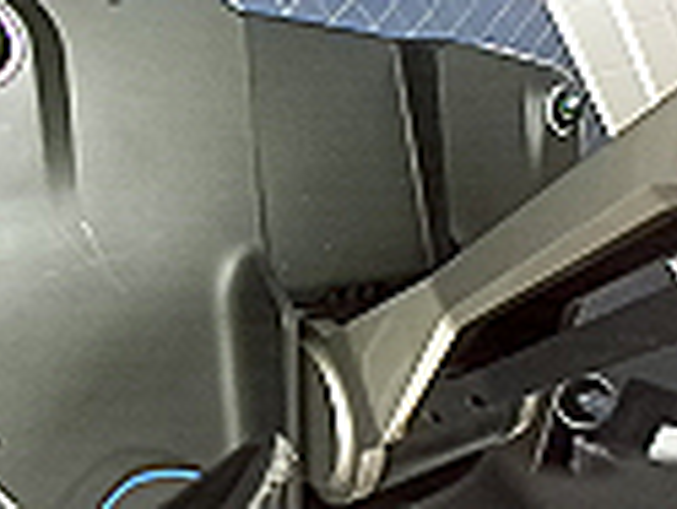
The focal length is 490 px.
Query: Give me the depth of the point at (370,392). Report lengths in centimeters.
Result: 29.2 cm
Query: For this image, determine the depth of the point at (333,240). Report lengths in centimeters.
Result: 42.7 cm
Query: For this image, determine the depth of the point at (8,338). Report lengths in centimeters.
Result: 27.8 cm
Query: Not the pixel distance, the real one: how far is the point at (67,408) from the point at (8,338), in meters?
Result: 0.054 m
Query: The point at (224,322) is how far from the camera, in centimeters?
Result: 34.1 cm
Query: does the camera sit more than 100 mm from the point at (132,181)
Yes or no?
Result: yes
